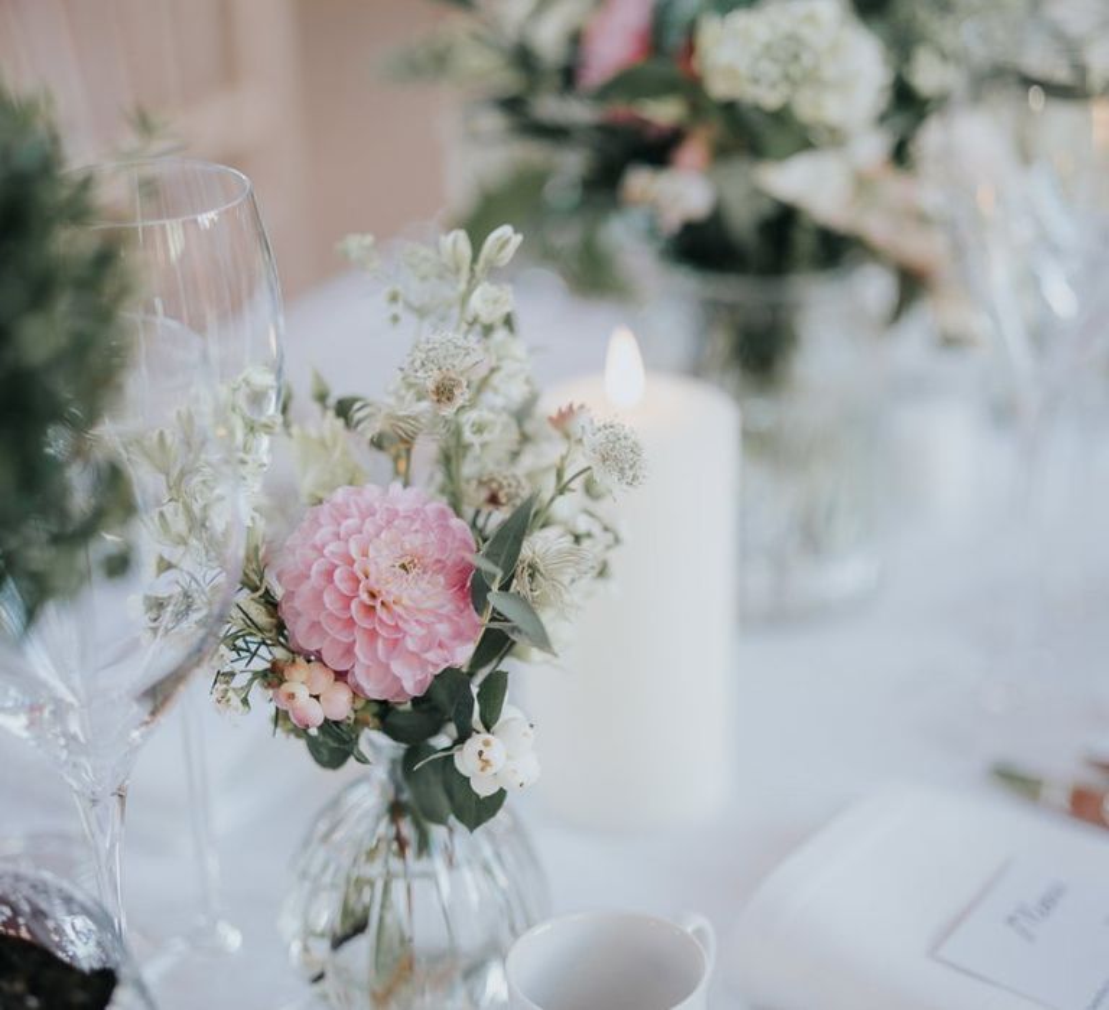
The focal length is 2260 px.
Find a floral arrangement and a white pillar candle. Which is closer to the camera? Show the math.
Floral arrangement: pixel (431, 543), depth ≈ 61.1 cm
White pillar candle: pixel (653, 616), depth ≈ 78.9 cm
Compare the depths: 61.1 < 78.9
Closer to the camera: floral arrangement
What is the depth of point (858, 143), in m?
0.90
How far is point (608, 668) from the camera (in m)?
0.79
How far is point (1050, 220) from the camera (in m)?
0.85
